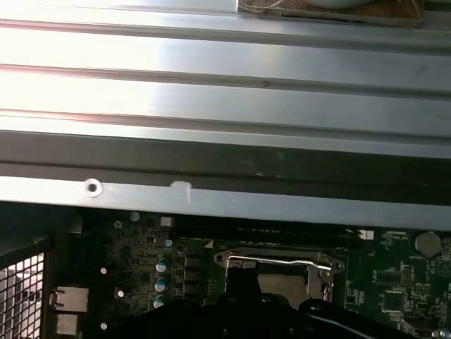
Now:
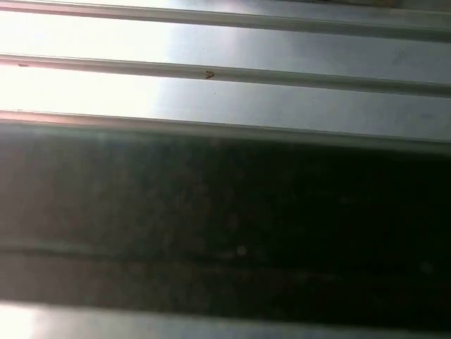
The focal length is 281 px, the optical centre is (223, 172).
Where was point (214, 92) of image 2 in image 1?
[273, 99]
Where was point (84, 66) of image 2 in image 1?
[166, 78]
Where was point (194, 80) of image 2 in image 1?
[256, 89]
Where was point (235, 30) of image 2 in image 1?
[289, 48]
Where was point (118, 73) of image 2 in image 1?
[195, 84]
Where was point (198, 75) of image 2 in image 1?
[257, 85]
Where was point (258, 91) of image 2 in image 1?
[308, 98]
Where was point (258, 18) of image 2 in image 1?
[307, 38]
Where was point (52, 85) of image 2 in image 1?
[141, 93]
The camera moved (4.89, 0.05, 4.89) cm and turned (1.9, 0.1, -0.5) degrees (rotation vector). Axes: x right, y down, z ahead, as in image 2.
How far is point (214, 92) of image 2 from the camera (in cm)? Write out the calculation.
Match in image 1: (273, 99)
Lens distortion: small
With the camera's turn undone = (273, 99) rotated by (-1.9, -0.1, 0.5) degrees = (273, 109)
Parallax in x = 273 - 214 = 59 px
Pixels from centre = 273 - 223 = 50 px
Depth = (focal length · move right - pixels from centre · move ahead) / parallax = (281 · 4.89 - 50 · 4.89) / 59 = (1374.09 - 244.5) / 59 = 1129.59 / 59 = 19.1 cm
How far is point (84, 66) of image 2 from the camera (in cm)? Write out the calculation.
Match in image 1: (166, 78)
Lens distortion: small
With the camera's turn undone = (166, 78) rotated by (-1.9, -0.1, 0.5) degrees = (167, 88)
Parallax in x = 167 - 84 = 83 px
Pixels from centre = 167 - 223 = -56 px
Depth = (focal length · move right - pixels from centre · move ahead) / parallax = (281 · 4.89 - (-56) · 4.89) / 83 = (1374.09 - (-273.84)) / 83 = 1647.93 / 83 = 19.9 cm
